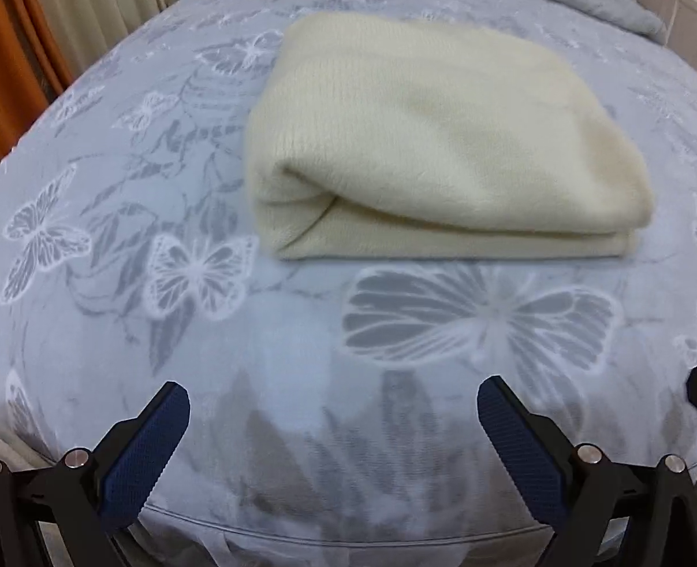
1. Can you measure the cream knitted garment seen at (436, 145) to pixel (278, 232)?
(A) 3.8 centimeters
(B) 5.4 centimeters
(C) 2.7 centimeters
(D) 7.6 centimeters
D
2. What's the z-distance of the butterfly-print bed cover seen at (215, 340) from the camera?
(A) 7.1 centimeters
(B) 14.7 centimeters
B
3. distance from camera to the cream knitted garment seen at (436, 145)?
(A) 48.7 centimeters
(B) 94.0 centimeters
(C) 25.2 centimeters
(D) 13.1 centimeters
D
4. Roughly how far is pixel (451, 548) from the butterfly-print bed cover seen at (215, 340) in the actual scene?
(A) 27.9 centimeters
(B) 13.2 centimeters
B
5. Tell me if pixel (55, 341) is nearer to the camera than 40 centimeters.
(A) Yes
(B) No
A
